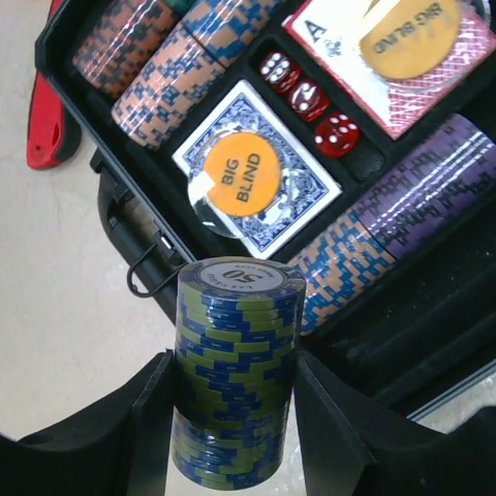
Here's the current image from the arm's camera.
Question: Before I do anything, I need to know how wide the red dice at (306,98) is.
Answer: roughly 0.9 inches

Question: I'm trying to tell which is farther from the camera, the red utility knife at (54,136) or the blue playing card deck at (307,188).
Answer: the red utility knife

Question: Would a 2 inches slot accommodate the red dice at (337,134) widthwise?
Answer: yes

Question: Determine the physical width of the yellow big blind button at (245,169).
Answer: roughly 1.7 inches

